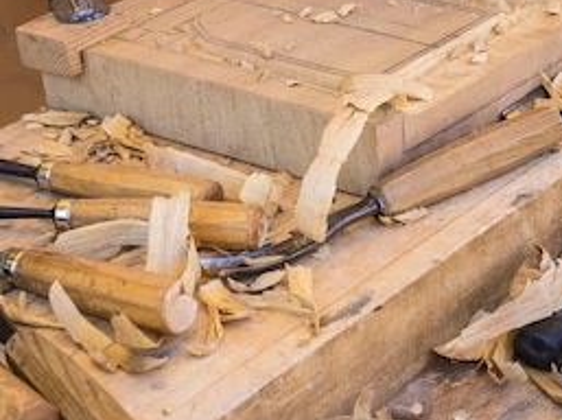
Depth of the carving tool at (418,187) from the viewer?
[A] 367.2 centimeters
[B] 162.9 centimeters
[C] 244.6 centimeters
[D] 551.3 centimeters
B
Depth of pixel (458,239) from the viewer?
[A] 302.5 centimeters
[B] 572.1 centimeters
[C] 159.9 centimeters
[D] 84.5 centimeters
C
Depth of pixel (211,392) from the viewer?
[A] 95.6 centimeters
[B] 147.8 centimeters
B
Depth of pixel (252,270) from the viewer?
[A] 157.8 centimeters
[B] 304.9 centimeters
A
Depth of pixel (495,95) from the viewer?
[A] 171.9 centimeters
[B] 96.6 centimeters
A
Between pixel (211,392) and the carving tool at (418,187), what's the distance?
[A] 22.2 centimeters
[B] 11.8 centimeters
A
